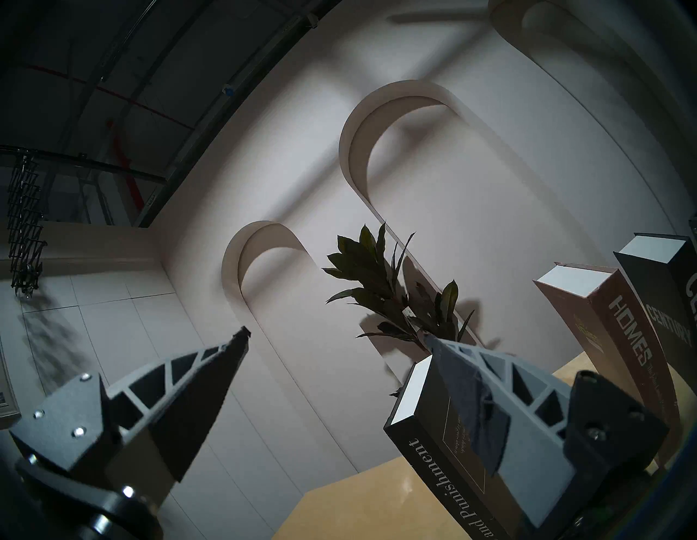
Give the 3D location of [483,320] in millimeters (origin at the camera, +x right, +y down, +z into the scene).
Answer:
(851, 317, 1534)

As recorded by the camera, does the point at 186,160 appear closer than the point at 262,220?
No

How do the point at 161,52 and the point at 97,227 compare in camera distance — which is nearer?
the point at 97,227

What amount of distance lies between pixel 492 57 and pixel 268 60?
1.59 m

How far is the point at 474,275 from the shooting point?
154.7 cm

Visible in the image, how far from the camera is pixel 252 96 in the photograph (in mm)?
1895

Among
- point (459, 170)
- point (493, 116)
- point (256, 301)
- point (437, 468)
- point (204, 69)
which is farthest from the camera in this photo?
point (204, 69)

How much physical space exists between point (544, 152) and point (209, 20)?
3.62 m

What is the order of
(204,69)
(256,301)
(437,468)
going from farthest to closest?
(204,69) → (256,301) → (437,468)

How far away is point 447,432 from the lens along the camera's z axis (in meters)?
0.25

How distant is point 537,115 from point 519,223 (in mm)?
603

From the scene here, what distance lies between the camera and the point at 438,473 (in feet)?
0.75

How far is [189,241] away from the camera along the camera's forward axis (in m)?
2.15

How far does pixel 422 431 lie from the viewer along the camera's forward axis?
23.2 cm

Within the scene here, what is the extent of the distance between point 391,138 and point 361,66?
505mm

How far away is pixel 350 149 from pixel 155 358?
6.507 feet

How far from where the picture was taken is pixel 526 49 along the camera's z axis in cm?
134.5

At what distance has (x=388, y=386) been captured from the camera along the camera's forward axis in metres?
1.74

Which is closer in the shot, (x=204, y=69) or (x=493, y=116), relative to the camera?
(x=493, y=116)

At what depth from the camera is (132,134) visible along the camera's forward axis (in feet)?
10.10

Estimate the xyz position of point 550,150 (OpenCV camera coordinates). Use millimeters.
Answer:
(1085, -615, 1202)

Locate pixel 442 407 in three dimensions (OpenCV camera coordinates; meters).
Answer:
(0.112, 0.154, 0.277)

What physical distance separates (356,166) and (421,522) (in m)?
1.84
